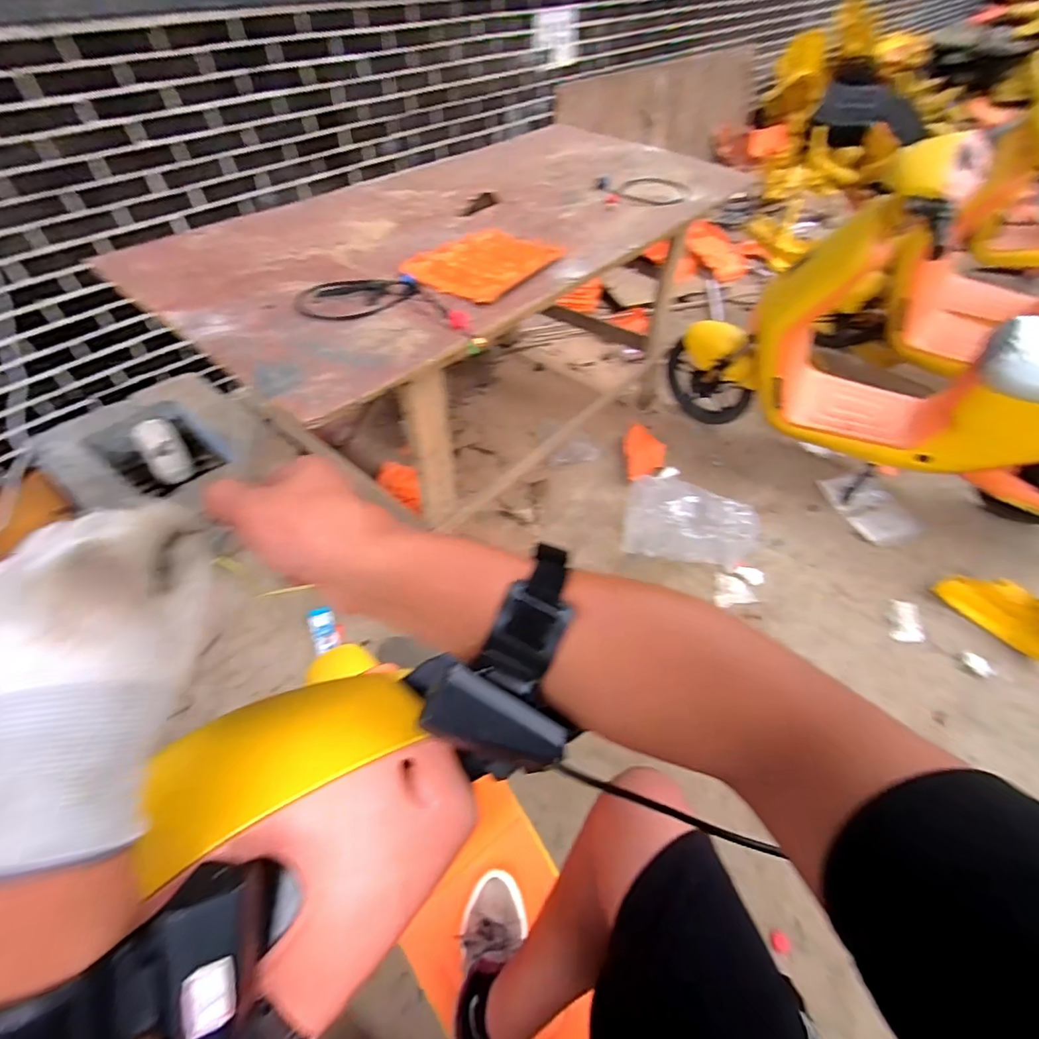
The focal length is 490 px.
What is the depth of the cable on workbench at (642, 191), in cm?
152.1
